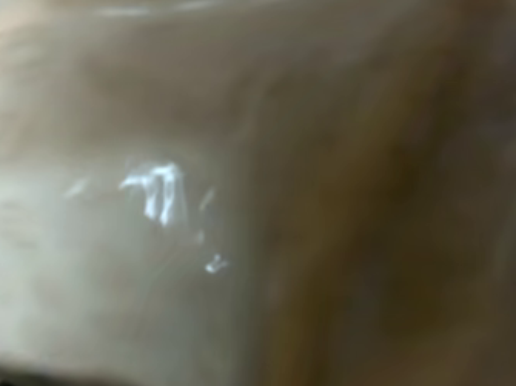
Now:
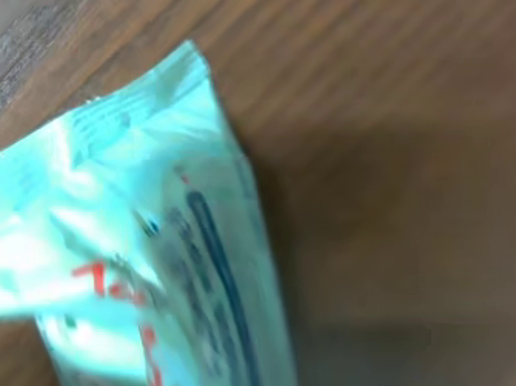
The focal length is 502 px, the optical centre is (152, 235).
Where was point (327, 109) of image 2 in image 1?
out of view
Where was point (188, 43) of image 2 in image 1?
out of view
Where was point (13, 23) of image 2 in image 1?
out of view
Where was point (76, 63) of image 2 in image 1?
out of view
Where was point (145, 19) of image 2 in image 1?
out of view
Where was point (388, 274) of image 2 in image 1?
out of view
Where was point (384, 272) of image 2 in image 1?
out of view
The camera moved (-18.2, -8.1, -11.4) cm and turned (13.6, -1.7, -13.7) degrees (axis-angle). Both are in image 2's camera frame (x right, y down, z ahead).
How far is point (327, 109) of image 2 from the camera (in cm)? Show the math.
Match in image 1: out of view, so can't triangulate
Depth by eye: about 13.6 cm
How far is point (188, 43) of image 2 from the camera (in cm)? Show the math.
Match in image 1: out of view, so can't triangulate
Depth by eye: about 12.4 cm
